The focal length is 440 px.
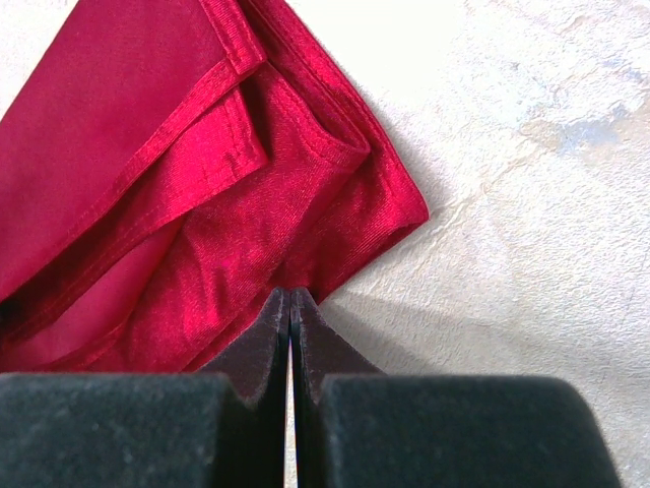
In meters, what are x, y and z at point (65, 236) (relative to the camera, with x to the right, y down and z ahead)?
(-0.118, -0.004, 0.191)

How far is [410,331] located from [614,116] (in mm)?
80

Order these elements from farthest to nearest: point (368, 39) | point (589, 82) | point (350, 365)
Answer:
point (368, 39) → point (589, 82) → point (350, 365)

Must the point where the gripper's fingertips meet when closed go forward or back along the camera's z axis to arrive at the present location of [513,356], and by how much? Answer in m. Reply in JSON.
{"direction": "back", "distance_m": 0.018}

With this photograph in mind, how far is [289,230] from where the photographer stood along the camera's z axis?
14.9 cm

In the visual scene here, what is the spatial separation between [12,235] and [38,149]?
4.6cm

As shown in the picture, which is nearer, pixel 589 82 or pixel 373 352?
pixel 589 82

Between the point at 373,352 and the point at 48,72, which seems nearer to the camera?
the point at 373,352

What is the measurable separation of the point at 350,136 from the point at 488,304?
0.214ft

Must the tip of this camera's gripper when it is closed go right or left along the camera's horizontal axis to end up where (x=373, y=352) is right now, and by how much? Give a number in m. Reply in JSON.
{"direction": "right", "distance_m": 0.028}

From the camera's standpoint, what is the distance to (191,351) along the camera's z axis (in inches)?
6.81

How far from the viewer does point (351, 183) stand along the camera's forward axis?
0.142 metres

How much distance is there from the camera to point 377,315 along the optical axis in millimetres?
145

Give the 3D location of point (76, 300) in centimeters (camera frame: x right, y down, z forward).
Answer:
(-11.4, 2.6, 19.3)

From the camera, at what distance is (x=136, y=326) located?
0.605ft

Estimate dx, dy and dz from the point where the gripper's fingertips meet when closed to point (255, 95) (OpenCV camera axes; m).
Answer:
(-0.012, -0.069, 0.001)

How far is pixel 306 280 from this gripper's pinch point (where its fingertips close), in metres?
0.008

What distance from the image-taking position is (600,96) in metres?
0.117

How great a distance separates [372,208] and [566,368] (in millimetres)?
71

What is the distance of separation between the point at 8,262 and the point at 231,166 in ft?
0.463

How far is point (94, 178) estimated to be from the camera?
183 millimetres

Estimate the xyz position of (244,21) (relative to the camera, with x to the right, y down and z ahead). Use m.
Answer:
(-0.027, -0.073, 0.145)

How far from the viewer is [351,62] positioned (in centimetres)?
14.0

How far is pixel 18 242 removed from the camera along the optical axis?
0.205 meters

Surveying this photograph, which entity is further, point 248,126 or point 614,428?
point 248,126

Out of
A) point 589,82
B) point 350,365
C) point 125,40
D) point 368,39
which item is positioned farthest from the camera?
point 125,40
